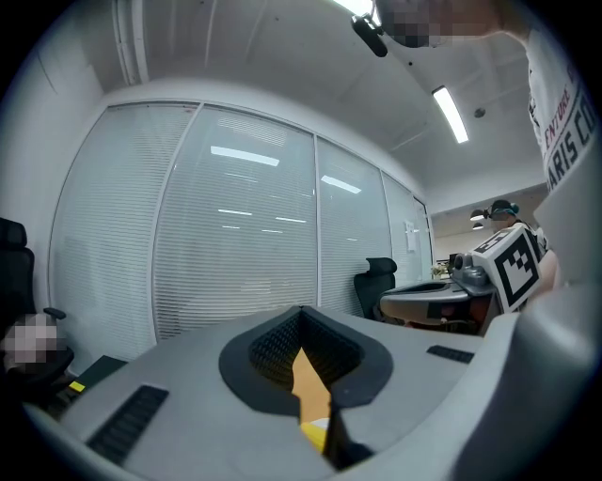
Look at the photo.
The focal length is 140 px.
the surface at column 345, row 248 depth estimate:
1164 millimetres
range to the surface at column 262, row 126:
1009 millimetres
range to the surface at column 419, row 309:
114 millimetres
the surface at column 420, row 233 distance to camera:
2091 millimetres
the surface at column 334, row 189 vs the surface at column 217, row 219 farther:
The surface at column 334, row 189
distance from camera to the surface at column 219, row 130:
843 millimetres
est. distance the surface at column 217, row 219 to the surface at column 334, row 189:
970 millimetres
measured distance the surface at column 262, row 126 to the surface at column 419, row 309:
1446 millimetres
